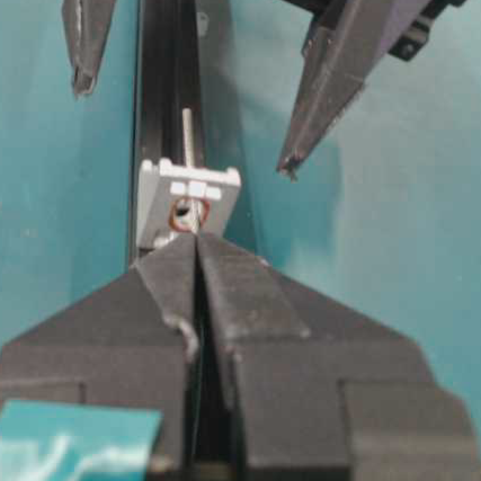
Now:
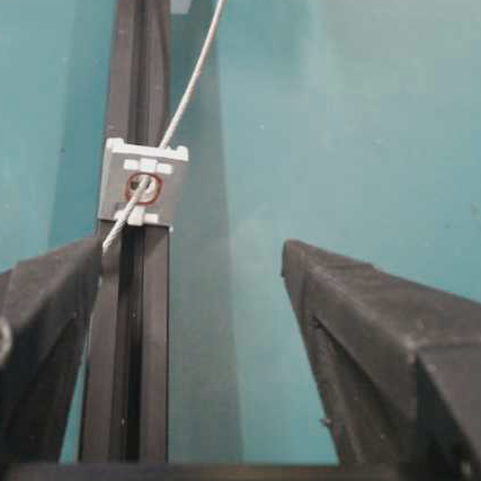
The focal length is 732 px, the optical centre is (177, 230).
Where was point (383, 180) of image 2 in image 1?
[413, 209]
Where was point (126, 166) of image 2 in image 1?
[173, 189]
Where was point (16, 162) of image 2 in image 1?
[35, 186]
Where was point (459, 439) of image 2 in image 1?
on the gripper
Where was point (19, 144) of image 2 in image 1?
[38, 167]
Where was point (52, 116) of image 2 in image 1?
[71, 138]
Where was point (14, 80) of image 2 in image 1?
[30, 101]
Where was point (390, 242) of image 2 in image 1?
[425, 273]
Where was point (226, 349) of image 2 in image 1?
hidden
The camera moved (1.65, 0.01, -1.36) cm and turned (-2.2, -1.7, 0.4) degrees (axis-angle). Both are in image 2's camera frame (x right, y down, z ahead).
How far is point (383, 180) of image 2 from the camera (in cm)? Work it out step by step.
In image 1: (413, 209)
Lens distortion: small
Corrected for the turn = (413, 209) rotated by (2.2, 1.7, -0.4) degrees = (437, 179)
Disparity in x = 437 - 383 = 54 px
Pixels from centre = 437 - 177 = 260 px
Depth = (focal length * move right - pixels from centre * move ahead) / disparity = (732 * 1.65 - 260 * (-1.36)) / 54 = (1207.8 - (-353.6)) / 54 = 1561.4 / 54 = 28.9 cm
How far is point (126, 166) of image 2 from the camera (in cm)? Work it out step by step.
In image 1: (173, 189)
Lens distortion: small
Corrected for the turn = (173, 189) rotated by (2.2, 1.7, -0.4) degrees = (194, 161)
Disparity in x = 194 - 126 = 68 px
Pixels from centre = 194 - 177 = 17 px
Depth = (focal length * move right - pixels from centre * move ahead) / disparity = (732 * 1.65 - 17 * (-1.36)) / 68 = (1207.8 - (-23.12)) / 68 = 1230.92 / 68 = 18.1 cm
